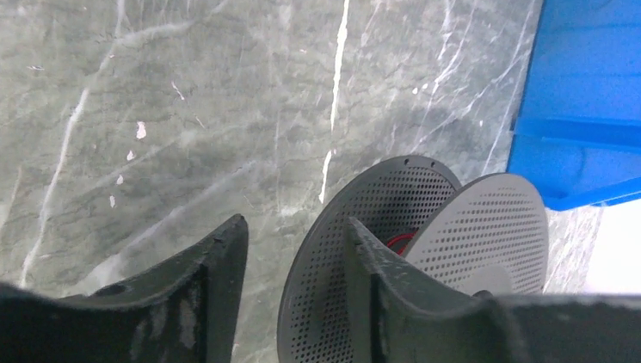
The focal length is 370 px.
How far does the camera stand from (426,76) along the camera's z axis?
0.254m

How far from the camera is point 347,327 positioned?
0.842ft

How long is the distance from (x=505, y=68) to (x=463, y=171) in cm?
9.6

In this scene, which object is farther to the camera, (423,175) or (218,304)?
(423,175)

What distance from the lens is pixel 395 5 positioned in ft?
0.726

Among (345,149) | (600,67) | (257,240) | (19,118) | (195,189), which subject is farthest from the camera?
(600,67)

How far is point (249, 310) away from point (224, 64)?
0.129 m

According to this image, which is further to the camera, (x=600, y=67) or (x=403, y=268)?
(x=600, y=67)

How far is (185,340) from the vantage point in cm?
7.8

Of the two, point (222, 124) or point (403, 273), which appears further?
point (222, 124)

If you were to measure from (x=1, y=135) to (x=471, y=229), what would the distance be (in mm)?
208

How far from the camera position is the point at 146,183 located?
15.4 cm

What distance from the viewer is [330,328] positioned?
24.7cm

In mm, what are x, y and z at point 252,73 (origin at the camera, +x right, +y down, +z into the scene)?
(-32, -51, 174)

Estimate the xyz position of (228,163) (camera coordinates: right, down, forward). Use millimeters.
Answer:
(-44, -9, 176)

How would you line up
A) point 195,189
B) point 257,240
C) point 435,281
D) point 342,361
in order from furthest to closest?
point 342,361, point 257,240, point 195,189, point 435,281

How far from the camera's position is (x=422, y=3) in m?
0.236

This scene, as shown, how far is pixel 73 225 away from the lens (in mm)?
140

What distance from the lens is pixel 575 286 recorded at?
599mm

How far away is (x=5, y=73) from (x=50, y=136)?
0.077 feet

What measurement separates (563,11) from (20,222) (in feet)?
1.317

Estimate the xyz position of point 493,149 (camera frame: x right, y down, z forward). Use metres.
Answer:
(0.154, -0.029, 0.334)

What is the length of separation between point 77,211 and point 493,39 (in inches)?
12.00
